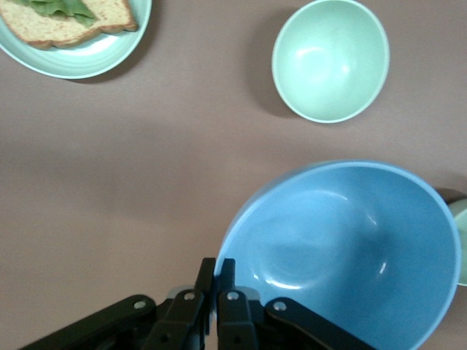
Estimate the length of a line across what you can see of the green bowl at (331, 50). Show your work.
Physical span ≈ 13.6 cm
Opposite edges: (272, 61), (389, 61)
Apparent span = 389 − 272 = 117 px
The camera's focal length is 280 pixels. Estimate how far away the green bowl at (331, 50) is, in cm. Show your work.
Depth = focal length × physical span / apparent span = 280 × 13.6 / 117 = 32.5 cm
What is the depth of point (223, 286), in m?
0.131
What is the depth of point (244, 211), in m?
0.140
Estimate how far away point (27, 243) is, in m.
0.407
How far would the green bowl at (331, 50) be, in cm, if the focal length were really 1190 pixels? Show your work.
Depth = focal length × physical span / apparent span = 1190 × 13.6 / 117 = 138.3 cm
